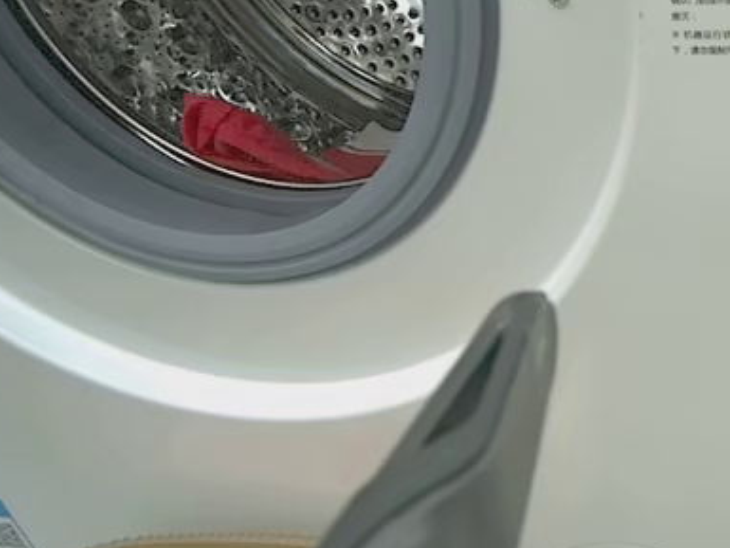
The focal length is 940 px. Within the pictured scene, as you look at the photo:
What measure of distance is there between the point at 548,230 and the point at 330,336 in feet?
0.458

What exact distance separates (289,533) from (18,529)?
7.77 inches

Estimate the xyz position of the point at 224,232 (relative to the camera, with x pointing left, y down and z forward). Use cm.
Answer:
(6.3, -2.1, 50.2)

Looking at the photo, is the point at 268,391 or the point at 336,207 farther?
the point at 268,391

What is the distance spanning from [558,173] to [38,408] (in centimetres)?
34.0

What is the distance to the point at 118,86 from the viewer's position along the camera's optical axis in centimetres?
60.8

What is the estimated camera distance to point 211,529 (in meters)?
0.607

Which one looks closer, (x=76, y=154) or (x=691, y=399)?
(x=691, y=399)

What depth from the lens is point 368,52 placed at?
0.810m

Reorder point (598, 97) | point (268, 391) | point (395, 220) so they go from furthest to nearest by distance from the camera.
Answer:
point (268, 391), point (395, 220), point (598, 97)

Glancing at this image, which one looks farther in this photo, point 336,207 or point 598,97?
point 336,207

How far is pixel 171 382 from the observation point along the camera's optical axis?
56.0cm

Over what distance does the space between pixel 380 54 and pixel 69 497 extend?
0.396 meters

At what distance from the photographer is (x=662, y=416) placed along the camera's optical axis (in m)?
0.425

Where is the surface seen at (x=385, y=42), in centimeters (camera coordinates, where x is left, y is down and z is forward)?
(-1.7, -18.7, 79.2)

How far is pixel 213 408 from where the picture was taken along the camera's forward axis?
0.545 m

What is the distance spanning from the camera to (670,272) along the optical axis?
14.92 inches

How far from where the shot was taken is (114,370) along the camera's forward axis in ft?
1.859

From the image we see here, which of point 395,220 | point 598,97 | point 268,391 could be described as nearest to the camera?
point 598,97

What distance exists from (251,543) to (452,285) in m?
0.202

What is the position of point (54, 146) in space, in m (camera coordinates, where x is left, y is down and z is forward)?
(0.147, -0.064, 0.539)

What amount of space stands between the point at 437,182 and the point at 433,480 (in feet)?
1.135

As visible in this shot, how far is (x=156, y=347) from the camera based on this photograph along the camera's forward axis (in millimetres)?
561
